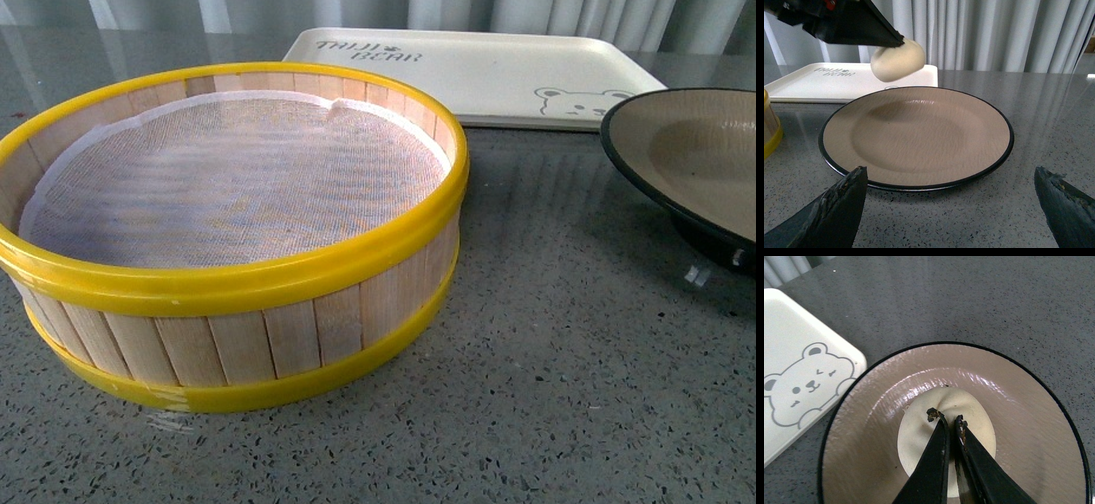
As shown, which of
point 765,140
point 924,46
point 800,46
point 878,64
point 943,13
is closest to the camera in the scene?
point 878,64

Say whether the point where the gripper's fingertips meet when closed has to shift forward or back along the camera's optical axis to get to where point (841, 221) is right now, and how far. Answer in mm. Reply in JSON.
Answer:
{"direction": "back", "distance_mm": 24}

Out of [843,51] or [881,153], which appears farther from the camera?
[843,51]

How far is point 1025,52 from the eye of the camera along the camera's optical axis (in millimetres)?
603

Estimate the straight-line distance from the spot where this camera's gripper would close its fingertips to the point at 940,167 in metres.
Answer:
0.127

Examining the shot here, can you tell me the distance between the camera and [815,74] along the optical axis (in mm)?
563

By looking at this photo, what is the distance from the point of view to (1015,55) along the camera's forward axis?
61.4 centimetres

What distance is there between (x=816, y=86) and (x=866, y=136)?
0.313m

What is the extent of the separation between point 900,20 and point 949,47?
0.155 meters

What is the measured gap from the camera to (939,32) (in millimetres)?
582

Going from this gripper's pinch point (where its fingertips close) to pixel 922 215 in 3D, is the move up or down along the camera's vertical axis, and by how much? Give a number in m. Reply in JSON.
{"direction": "down", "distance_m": 0.061}

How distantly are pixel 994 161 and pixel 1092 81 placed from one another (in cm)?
55.5

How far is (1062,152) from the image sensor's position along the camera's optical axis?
280 millimetres

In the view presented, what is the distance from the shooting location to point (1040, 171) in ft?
0.310

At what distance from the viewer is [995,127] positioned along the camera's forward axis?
249 millimetres

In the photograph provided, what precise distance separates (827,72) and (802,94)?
0.165 metres

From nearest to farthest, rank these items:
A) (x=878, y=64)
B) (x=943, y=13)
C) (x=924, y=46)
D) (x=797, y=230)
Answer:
1. (x=797, y=230)
2. (x=878, y=64)
3. (x=943, y=13)
4. (x=924, y=46)

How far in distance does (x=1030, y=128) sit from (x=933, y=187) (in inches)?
9.57

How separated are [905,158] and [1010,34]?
547mm

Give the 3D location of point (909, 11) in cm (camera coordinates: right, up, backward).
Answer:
(-5.6, 31.5, -55.7)

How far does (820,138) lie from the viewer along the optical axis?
0.215 meters

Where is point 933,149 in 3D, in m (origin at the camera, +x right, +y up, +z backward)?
(0.004, -0.027, -0.252)

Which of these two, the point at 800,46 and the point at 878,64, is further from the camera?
the point at 800,46

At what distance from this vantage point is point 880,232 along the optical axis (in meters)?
0.176

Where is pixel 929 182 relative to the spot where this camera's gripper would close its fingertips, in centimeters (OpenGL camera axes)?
(-0.8, -2.3, -6.8)

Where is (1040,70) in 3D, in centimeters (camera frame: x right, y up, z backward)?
(34.4, 17.4, -63.1)
